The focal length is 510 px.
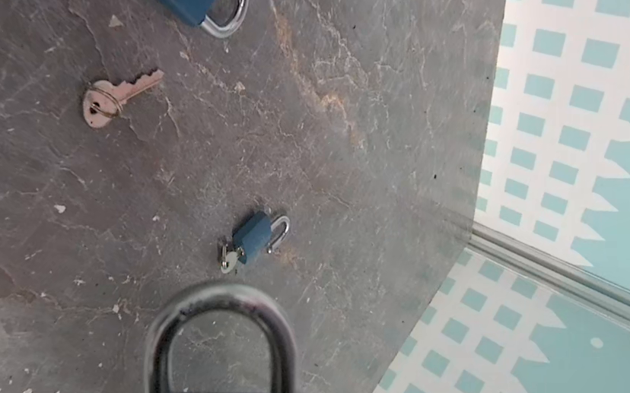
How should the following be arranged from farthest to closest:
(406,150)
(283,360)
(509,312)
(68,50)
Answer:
(509,312)
(406,150)
(68,50)
(283,360)

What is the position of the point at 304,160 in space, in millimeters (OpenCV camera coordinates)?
(-10, -24, 356)

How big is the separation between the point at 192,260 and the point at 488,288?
690 millimetres

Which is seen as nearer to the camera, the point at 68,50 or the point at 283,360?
the point at 283,360

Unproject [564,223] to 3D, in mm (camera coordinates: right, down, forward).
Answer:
(341, 32, 818)

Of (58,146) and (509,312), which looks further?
(509,312)

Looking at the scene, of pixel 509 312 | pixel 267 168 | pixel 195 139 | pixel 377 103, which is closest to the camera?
pixel 195 139

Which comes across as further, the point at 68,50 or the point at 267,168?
the point at 267,168

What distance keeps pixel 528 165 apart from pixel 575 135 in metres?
0.09

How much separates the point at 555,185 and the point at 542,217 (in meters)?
0.07

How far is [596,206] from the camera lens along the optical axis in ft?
2.51

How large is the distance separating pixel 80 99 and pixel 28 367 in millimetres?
120

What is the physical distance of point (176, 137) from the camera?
243mm

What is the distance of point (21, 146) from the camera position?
17.4 centimetres

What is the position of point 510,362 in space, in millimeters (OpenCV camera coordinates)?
(267, 219, 817)

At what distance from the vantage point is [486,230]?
90.7 cm

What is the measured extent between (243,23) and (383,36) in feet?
0.51

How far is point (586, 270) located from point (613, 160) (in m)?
0.21

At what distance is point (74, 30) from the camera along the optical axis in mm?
175

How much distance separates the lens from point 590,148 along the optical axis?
707mm

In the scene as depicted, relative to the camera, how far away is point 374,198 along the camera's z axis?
487mm

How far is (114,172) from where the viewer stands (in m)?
0.22

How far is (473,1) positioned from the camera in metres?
0.50
